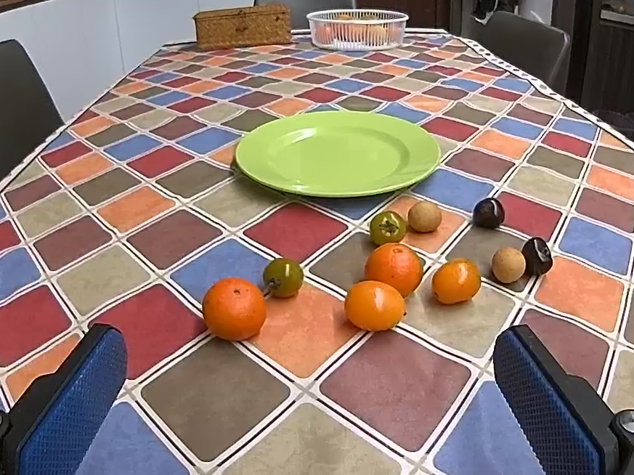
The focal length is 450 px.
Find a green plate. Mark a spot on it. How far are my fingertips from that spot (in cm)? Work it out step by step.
Where the fingertips would meet: pixel (309, 317), depth ≈ 13.1 cm
Green plate: pixel (333, 155), depth ≈ 49.5 cm
Ahead = object depth - fingertip depth = 49.5 - 13.1 = 36.4 cm
Right of the fingertips ≈ 2.6 cm
Down from the fingertips ≈ -8.6 cm
Distance = sqrt(ahead^2 + right^2 + down^2) = sqrt(36.4^2 + 2.6^2 + (-8.6)^2) = 37.5 cm
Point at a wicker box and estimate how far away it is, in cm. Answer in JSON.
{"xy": [256, 23], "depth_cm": 109.1}
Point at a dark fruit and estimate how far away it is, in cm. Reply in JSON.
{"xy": [486, 213], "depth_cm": 35.9}
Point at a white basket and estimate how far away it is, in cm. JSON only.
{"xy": [345, 30], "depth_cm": 98.9}
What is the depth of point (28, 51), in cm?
120.3
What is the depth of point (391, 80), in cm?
77.7
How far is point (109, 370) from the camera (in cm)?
9.6
